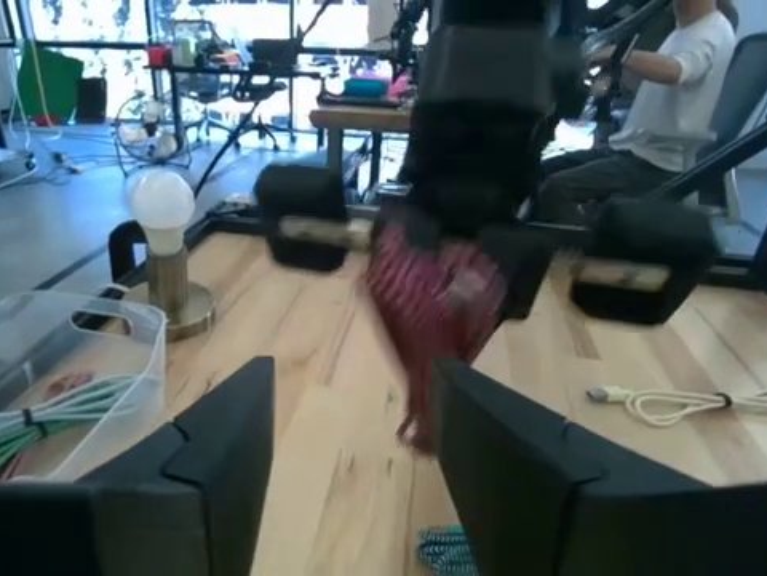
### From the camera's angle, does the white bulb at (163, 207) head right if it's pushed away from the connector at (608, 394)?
No

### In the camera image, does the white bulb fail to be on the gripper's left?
No

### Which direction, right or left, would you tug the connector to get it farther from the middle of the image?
Right

